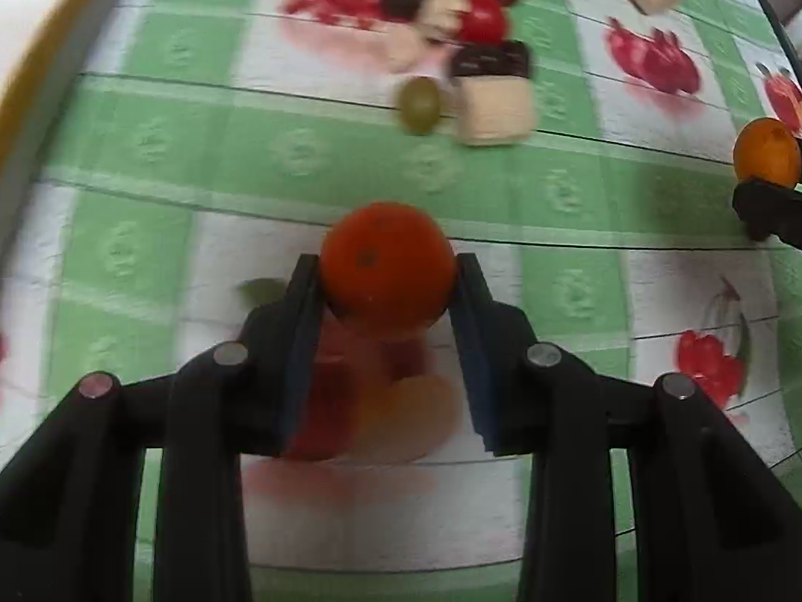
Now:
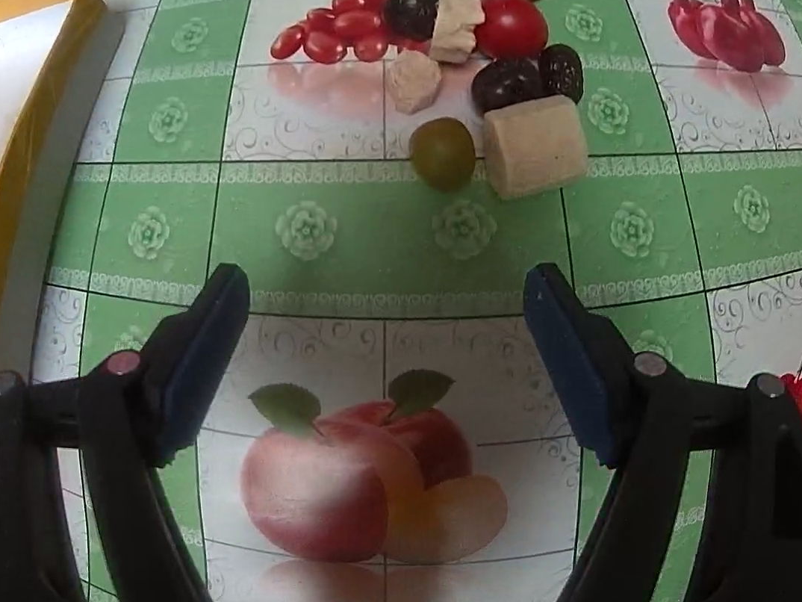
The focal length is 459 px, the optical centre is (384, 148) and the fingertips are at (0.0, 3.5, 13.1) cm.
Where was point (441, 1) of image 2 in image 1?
out of view
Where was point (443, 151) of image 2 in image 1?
[422, 101]
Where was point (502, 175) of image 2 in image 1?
[468, 126]
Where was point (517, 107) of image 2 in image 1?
[486, 78]
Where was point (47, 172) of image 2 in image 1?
[55, 75]
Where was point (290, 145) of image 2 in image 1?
[290, 82]
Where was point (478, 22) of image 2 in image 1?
[459, 10]
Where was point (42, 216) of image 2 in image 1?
[41, 116]
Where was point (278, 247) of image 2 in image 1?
[272, 162]
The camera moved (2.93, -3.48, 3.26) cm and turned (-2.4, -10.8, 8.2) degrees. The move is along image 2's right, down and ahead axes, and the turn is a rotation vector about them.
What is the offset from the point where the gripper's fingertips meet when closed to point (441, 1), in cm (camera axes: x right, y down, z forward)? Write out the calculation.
Match in image 1: out of view, so can't triangulate
Depth ≈ 16.6 cm
Right of the camera ≈ 2.2 cm
Down from the camera ≈ -5.5 cm
Offset = (right, down, depth) − fingertips = (2.2, -5.5, 16.6) − (0.0, 3.5, 13.1) = (2.2, -9.0, 3.5) cm
If I closed now, would that point be between the fingertips? no
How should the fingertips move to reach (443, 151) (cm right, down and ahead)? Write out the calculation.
Match in image 1: (422, 101)
Lens distortion: small
Corrected for the turn = (422, 101) rotated by (2.4, 10.8, -8.2) degrees = (503, 68)
Parallax in y = 68 − 151 = -83 px
Pixels from centre = 68 − 148 = -80 px
Depth = (focal length × move down − pixels from centre × move ahead) / parallax = (459 × (-3.48) − (-80) × 3.26) / (-83) = (-1597.32 − (-260.8)) / (-83) = -1336.52 / (-83) = 16.1 cm
Right of the camera = (x − centre x) × depth / focal length = (443 − 384) × 16.1 / 459 = 2.1 cm
Down from the camera = (y − centre y) × depth / focal length = (151 − 148) × 16.1 / 459 = 0.1 cm
Offset = (right, down, depth) − fingertips = (2.1, 0.1, 16.1) − (0.0, 3.5, 13.1) = (2.1, -3.4, 3.0) cm
If I closed now, would that point be between the fingertips? no
